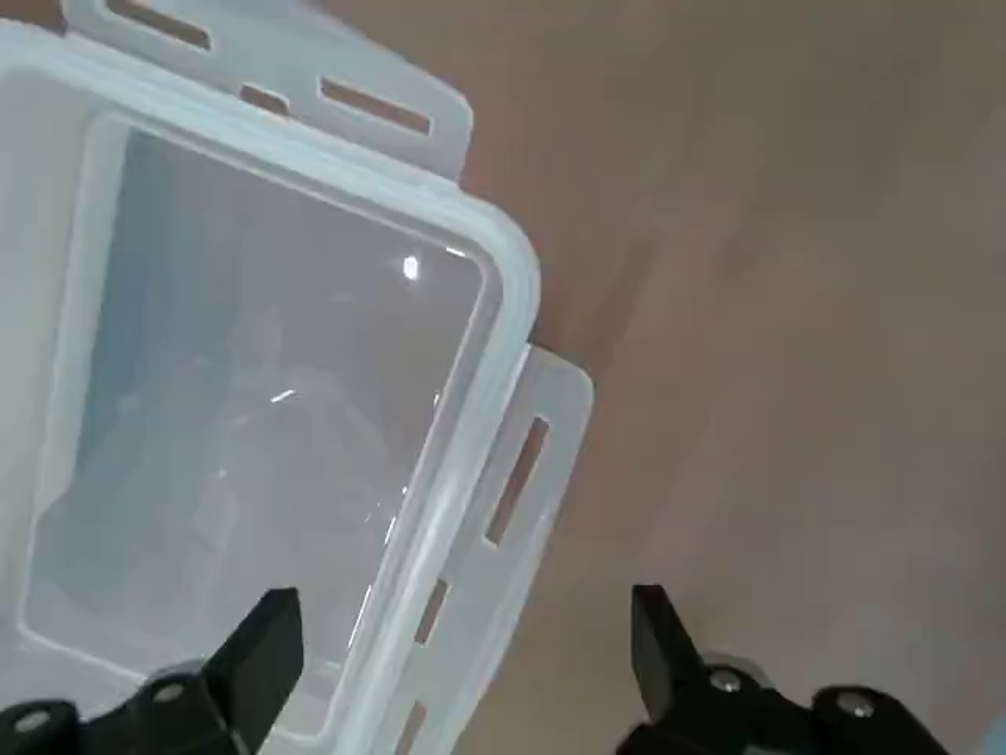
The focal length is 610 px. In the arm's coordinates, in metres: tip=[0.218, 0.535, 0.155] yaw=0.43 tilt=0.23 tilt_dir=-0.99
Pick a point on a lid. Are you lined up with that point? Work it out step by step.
Lid: pixel (263, 331)
Where the gripper would land: (475, 426)
Error right in the picture ≈ -0.096 m
Error up in the picture ≈ 0.032 m
Picture right, in the arm's axes = (cos(yaw), sin(yaw)) = (cos(0.43), sin(0.43)) = (0.909, 0.417)
Picture up, in the arm's axes = (-sin(yaw), cos(yaw)) = (-0.417, 0.909)
Move = error right * picture right + error up * picture up = -0.096 * (0.909, 0.417) + 0.032 * (-0.417, 0.909) = (-0.101, -0.011) m
New position = tip + move = (0.218, 0.535) + (-0.101, -0.011) = (0.117, 0.524) m
Distance to move = sqrt((-0.101)^2 + (-0.011)^2) = 0.102 m
Lined up (within 0.02 m)? 0.102 >= 0.02, so no
